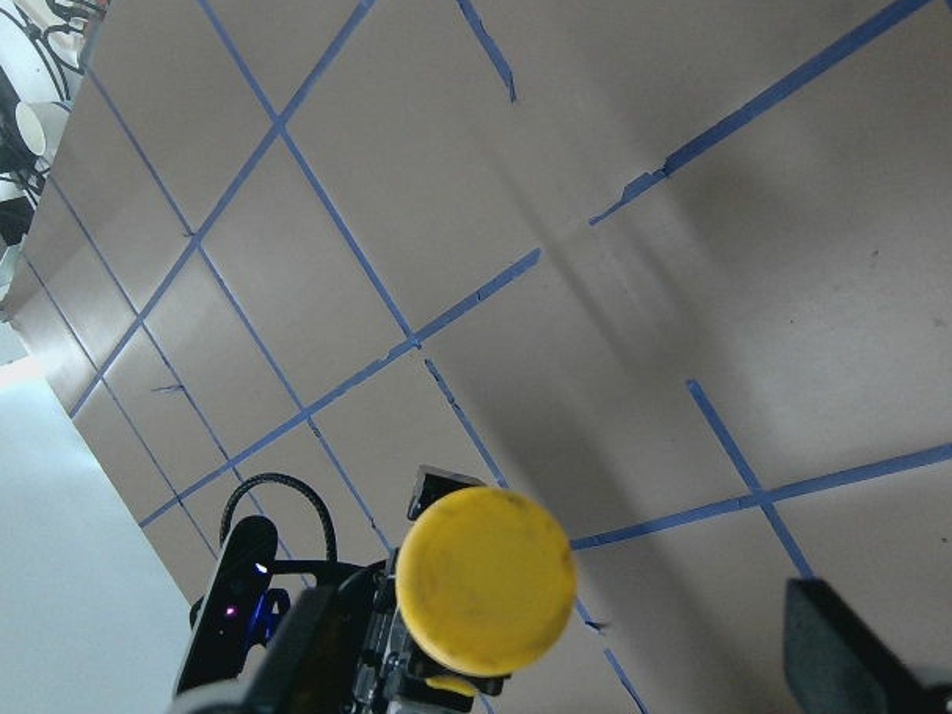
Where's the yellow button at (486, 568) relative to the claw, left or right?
left
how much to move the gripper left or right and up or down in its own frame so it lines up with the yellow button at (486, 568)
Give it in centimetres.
left 1.9 cm, then down 2.7 cm
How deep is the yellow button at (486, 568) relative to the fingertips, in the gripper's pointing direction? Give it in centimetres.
8.0 cm
